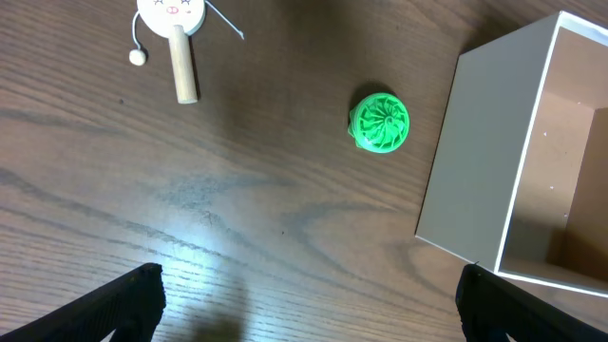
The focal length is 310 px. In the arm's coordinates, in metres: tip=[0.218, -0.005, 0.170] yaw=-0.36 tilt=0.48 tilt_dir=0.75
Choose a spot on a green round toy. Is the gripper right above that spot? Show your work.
Green round toy: at (378, 127)
Spot straight below the gripper: (259, 202)
Offset right in the image ≈ 0.098 m
Offset up in the image ≈ 0.066 m
Image right, in the arm's axes = (cos(yaw), sin(yaw)) = (cos(-0.36), sin(-0.36)) = (0.936, -0.352)
Image up, in the arm's axes = (-sin(yaw), cos(yaw)) = (0.352, 0.936)
Move = offset right × image right + offset up × image up = 0.098 × (0.936, -0.352) + 0.066 × (0.352, 0.936) = (0.115, 0.027) m
Target = tip + move = (0.218, -0.005) + (0.115, 0.027) = (0.333, 0.022) m
Distance to move = √(0.115² + 0.027²) = 0.118 m
Lined up (within 0.02 m)? 0.118 ≥ 0.02, so no
